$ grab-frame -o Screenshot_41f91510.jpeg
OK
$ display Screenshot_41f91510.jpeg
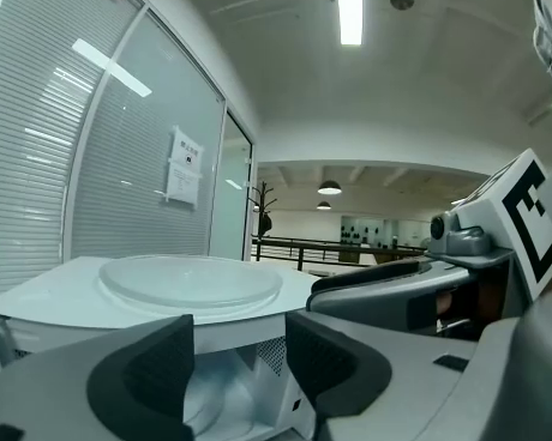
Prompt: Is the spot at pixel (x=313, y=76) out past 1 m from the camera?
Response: yes

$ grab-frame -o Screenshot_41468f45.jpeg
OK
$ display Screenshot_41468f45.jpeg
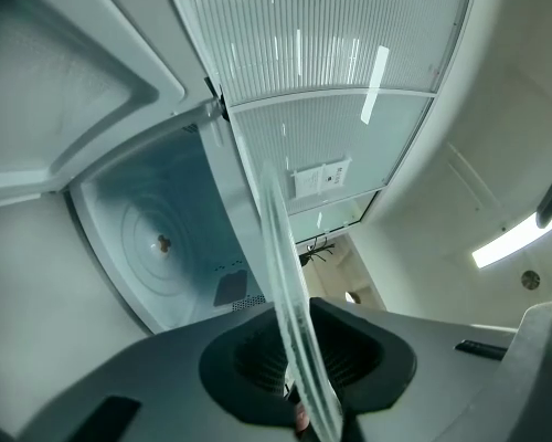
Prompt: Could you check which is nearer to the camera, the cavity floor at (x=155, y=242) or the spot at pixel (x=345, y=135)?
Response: cavity floor at (x=155, y=242)

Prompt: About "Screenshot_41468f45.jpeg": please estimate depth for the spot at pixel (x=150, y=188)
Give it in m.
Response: 0.310

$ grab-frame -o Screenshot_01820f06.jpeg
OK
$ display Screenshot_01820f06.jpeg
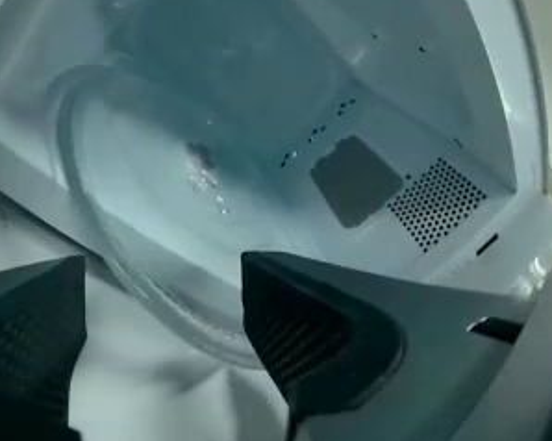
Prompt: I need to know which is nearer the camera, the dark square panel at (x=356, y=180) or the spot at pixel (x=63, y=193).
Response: spot at pixel (x=63, y=193)

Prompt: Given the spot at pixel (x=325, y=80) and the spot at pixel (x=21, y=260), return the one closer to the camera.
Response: spot at pixel (x=21, y=260)

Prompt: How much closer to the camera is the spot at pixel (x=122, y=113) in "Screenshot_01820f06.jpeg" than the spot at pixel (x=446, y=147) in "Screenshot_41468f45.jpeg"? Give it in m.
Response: 1.044

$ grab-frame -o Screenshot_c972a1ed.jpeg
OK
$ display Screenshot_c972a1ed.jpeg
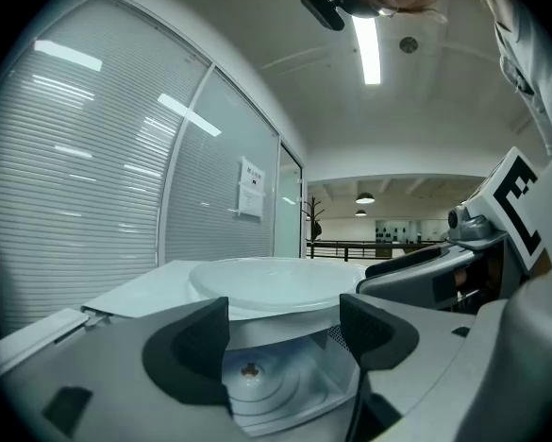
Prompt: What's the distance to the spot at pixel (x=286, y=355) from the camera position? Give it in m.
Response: 0.245

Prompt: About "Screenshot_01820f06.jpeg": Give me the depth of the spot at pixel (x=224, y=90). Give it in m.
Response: 0.317

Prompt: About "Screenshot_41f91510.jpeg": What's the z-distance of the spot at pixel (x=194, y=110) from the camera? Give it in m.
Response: 1.106

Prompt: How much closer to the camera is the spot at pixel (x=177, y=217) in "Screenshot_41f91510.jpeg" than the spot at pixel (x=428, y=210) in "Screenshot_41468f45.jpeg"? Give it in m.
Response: 1.010

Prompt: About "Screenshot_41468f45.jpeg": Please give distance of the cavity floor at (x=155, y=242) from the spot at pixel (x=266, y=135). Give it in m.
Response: 0.759

